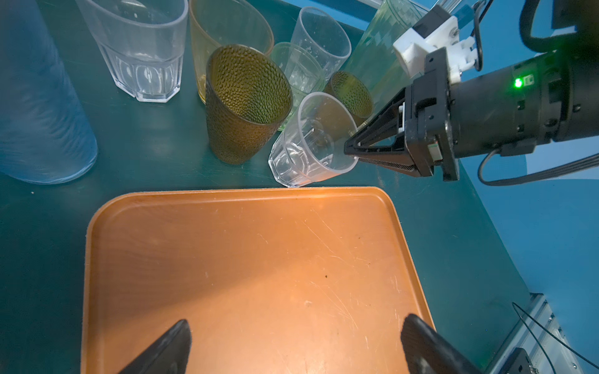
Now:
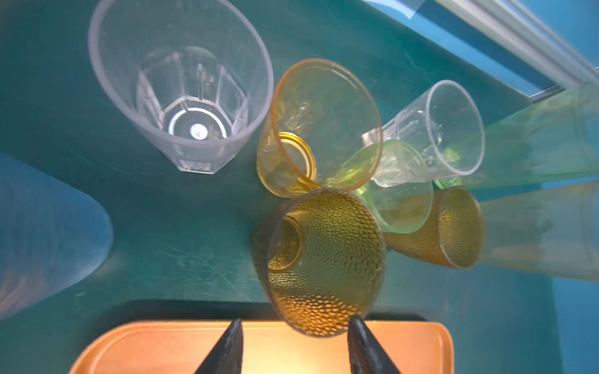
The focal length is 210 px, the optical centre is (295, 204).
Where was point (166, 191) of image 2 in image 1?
[131, 116]
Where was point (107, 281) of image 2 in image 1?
[101, 178]
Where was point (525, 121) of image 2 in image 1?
[371, 25]
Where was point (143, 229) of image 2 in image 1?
[121, 142]
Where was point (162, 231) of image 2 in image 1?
[136, 142]
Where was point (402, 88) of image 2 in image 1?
hidden
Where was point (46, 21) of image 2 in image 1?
out of view
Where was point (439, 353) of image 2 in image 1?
[384, 209]
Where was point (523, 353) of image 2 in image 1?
[452, 207]
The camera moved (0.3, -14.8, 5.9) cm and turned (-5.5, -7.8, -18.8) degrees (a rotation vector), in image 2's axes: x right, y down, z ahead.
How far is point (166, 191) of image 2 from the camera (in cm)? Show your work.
Same point in image 1: (131, 116)
Lens distortion: small
Corrected for the turn = (131, 116) rotated by (5.5, 7.8, 18.8) degrees = (203, 57)
Parallax in y = 57 - 191 = -134 px
Pixels from centre = 57 - 204 = -147 px
Depth = (focal length × move down - pixels from centre × move ahead) / parallax = (210 × (-14.8) - (-147) × 5.9) / (-134) = (-3108 - (-867.3)) / (-134) = -2240.7 / (-134) = 16.7 cm
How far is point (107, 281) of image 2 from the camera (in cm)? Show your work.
Same point in image 1: (101, 178)
Lens distortion: small, but non-square pixels can throw off triangulation
Depth by eye ≈ 15.3 cm
